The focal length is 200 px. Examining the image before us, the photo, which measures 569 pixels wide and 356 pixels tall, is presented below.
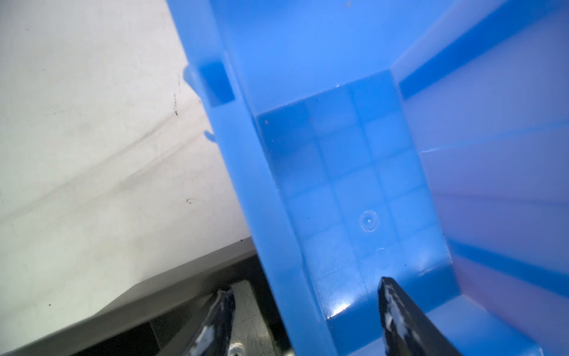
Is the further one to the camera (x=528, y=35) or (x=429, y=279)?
(x=429, y=279)

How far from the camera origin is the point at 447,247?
18.2 centimetres

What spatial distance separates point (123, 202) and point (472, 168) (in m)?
0.250

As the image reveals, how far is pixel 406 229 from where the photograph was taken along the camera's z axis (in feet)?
0.579

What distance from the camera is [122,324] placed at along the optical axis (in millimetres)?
79

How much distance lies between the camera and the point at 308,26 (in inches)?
3.53

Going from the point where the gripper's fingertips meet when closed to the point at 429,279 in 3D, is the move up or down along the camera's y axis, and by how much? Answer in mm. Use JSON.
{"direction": "down", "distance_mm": 34}

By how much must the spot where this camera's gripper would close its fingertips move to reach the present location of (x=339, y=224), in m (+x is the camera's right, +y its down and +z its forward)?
(0.038, -0.015, 0.073)

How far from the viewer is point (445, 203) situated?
16.8 cm

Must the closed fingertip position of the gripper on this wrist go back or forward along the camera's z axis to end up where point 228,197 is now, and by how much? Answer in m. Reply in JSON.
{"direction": "forward", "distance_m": 0.063}

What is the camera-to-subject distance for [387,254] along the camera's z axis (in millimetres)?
174

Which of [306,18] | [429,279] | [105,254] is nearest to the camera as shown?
[306,18]

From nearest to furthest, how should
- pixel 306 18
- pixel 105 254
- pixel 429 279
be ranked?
pixel 306 18 < pixel 105 254 < pixel 429 279

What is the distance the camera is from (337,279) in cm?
16.8

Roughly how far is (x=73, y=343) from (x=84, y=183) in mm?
113

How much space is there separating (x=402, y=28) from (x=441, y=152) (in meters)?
0.088

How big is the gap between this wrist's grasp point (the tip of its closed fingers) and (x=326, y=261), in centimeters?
7.8

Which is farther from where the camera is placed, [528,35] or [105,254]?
[105,254]

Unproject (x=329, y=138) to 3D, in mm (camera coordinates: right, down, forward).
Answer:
(29, -31, 165)

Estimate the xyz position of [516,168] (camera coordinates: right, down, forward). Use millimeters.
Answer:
(124, -6, 112)

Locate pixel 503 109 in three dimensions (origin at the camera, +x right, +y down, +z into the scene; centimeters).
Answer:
(11.3, -3.5, 10.8)

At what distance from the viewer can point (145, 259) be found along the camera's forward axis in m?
0.151

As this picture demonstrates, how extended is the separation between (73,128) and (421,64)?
25.4cm

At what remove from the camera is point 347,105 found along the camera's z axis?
0.167 m

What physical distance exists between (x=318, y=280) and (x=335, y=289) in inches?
0.67

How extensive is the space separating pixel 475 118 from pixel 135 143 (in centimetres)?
23.3

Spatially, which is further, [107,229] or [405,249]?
[405,249]
